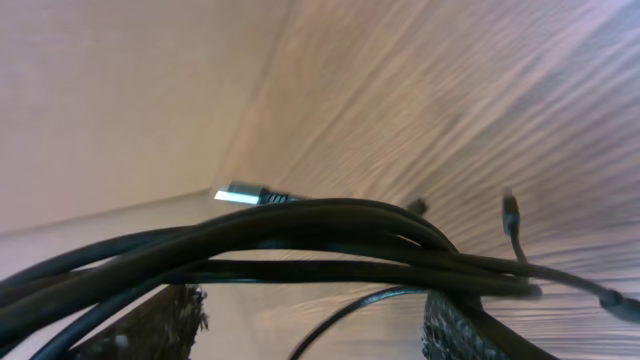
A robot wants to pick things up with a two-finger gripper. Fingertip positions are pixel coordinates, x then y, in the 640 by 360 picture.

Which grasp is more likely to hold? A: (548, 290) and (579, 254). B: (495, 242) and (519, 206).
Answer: A

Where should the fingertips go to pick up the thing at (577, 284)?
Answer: [[554, 288], [582, 261]]

